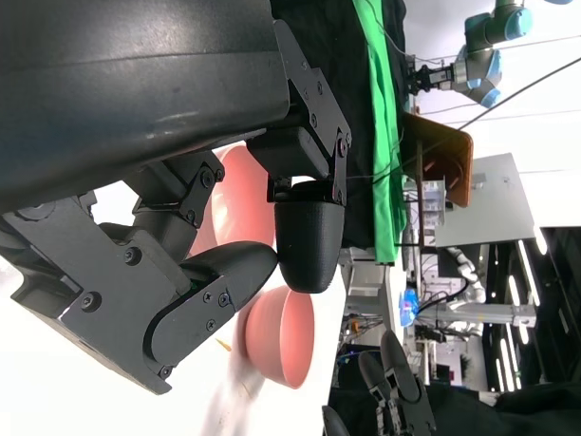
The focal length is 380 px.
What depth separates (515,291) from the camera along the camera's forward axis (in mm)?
3682

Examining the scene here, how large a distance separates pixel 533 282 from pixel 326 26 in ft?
11.898

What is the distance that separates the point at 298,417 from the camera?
0.591 metres

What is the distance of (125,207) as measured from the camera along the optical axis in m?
0.277

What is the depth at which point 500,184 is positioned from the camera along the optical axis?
159.6cm

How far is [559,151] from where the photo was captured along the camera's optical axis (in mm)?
2089

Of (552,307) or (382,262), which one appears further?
(552,307)

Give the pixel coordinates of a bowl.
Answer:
(242,205)

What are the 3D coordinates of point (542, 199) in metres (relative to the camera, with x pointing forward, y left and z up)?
(2.315, -1.582, 0.113)

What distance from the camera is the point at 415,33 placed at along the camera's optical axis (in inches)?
62.51

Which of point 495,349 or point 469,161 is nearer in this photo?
point 469,161

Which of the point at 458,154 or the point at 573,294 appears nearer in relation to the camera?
the point at 458,154

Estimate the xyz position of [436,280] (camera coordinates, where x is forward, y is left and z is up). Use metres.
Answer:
(2.870, -1.120, -0.482)

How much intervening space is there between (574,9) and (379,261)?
151.9cm

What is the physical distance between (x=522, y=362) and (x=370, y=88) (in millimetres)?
3815

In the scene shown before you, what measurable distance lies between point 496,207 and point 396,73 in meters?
0.730

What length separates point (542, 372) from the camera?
3.442 meters

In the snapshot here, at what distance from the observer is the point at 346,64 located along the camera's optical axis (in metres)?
0.914
